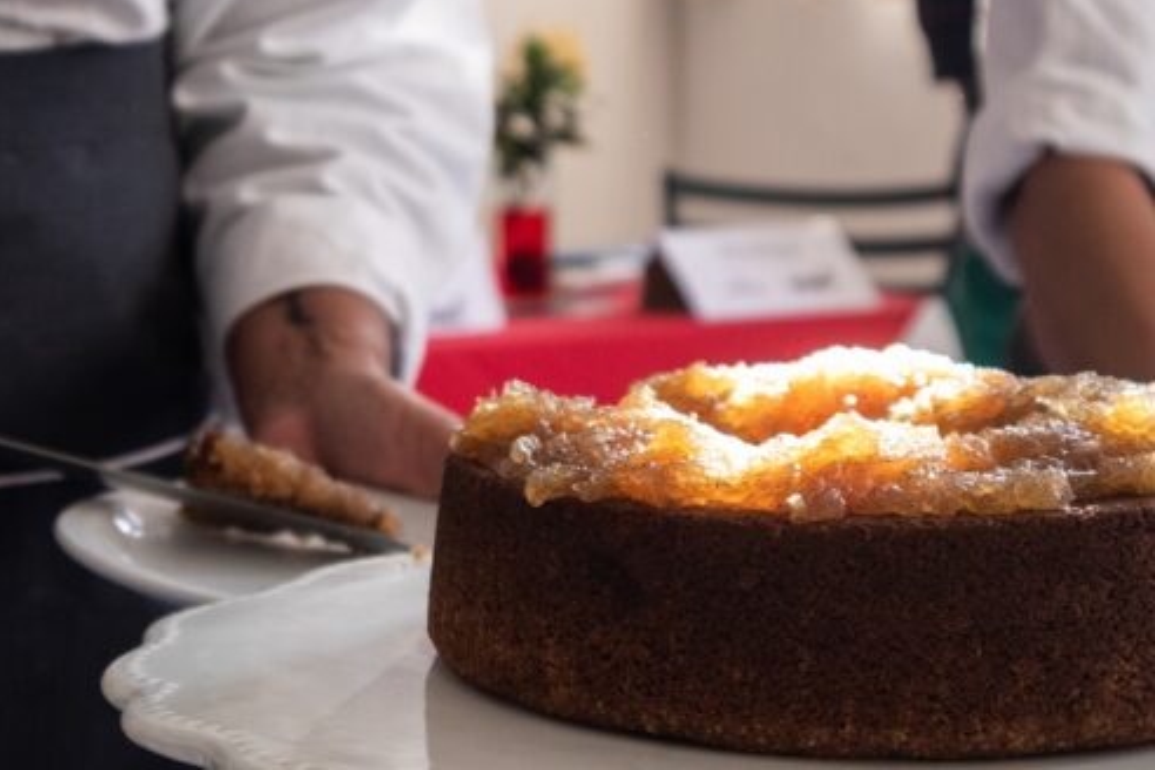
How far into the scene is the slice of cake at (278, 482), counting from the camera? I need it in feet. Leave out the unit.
4.6
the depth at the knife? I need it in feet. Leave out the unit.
4.6
